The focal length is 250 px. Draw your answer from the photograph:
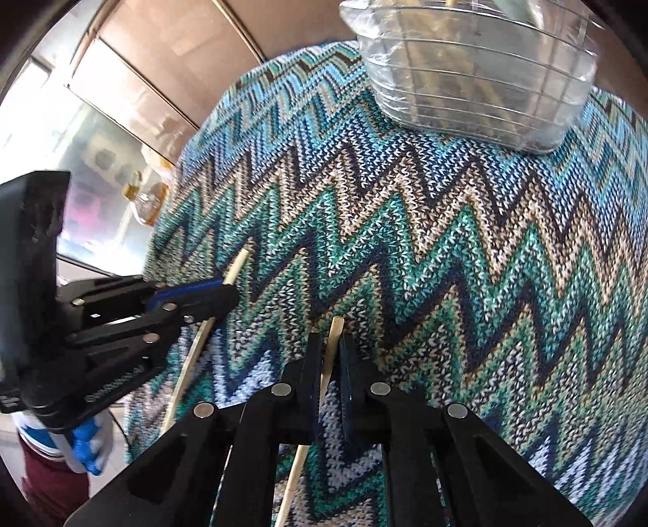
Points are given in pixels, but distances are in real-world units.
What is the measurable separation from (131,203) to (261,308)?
74.2cm

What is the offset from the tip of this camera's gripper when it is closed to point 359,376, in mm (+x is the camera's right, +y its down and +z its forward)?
(10, -1, -45)

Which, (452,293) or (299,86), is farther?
(299,86)

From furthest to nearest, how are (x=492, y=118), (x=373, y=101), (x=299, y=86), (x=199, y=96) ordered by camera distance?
(x=199, y=96) > (x=299, y=86) > (x=373, y=101) > (x=492, y=118)

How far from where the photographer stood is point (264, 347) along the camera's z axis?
0.402ft

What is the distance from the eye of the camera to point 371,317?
10.8 centimetres

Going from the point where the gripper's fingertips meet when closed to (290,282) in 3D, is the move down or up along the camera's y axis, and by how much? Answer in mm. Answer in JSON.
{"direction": "up", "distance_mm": 34}

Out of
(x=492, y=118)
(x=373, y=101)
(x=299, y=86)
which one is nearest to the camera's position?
(x=492, y=118)

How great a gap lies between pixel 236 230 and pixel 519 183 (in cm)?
16.5

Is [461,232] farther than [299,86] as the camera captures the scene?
No

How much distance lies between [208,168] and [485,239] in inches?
7.59

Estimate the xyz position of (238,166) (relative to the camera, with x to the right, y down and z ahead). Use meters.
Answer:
(-0.065, -0.078, 0.158)

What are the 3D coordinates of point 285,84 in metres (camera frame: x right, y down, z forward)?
(-0.040, -0.172, 0.173)

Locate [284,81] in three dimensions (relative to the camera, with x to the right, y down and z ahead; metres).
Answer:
(-0.042, -0.180, 0.176)

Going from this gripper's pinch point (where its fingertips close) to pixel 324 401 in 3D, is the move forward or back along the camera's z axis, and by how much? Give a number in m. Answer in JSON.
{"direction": "back", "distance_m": 0.023}

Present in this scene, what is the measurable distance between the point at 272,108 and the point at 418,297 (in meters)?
0.180

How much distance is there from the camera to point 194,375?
0.445ft

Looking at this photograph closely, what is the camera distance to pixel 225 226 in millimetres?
149

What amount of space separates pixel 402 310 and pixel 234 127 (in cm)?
19.2

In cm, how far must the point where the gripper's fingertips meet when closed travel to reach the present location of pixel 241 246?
7.7

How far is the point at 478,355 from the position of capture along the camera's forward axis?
0.293ft

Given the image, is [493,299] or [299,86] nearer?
[493,299]

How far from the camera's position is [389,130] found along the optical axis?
0.128 m

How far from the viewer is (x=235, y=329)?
13.1cm

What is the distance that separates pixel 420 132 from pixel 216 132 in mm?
169

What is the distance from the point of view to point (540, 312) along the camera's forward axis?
8.2 centimetres

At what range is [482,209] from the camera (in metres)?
0.101
